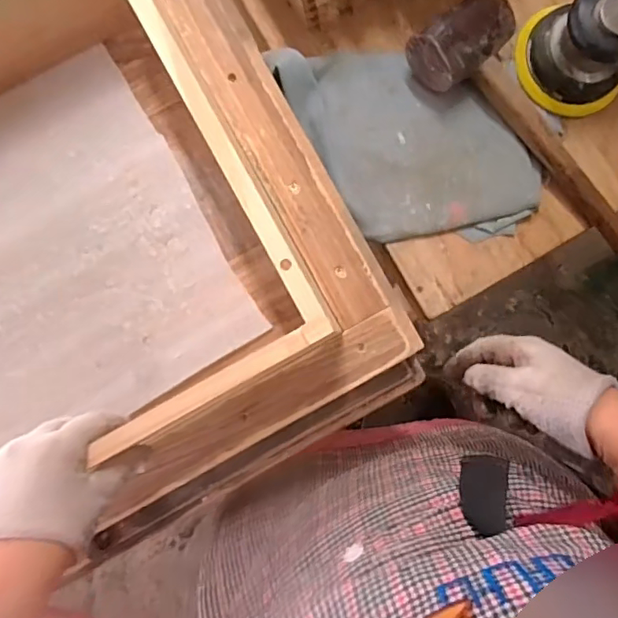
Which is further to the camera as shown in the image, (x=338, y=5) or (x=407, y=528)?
(x=338, y=5)

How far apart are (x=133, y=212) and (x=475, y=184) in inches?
12.82

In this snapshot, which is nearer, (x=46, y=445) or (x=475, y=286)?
(x=46, y=445)

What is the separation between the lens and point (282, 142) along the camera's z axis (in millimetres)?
499

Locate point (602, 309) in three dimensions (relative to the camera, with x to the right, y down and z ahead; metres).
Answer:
(0.701, -0.001, 1.218)

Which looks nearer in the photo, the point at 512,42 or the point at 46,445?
the point at 46,445

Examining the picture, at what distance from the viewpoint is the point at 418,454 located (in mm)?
438

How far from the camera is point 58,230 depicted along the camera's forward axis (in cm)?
53.0

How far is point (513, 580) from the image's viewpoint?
0.238 meters

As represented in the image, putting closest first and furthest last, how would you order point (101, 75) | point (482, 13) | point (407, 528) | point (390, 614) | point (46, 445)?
point (390, 614), point (407, 528), point (46, 445), point (482, 13), point (101, 75)

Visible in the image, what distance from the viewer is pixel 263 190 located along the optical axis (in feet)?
1.633

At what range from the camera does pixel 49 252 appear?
0.531 meters

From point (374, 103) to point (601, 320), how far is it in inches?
37.18

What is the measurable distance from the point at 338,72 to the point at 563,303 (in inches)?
35.55

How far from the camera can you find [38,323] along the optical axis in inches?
20.68

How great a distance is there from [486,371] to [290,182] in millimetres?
239

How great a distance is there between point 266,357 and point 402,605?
0.191 meters

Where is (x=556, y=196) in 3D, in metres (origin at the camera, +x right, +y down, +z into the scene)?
(0.253, -0.115, 0.524)

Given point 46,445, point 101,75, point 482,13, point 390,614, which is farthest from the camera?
point 101,75

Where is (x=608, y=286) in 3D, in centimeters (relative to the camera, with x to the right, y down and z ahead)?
(72.4, -5.6, 122.8)

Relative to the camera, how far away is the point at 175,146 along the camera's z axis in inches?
20.95

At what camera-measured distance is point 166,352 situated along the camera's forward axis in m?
0.514

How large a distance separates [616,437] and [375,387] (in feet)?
0.728
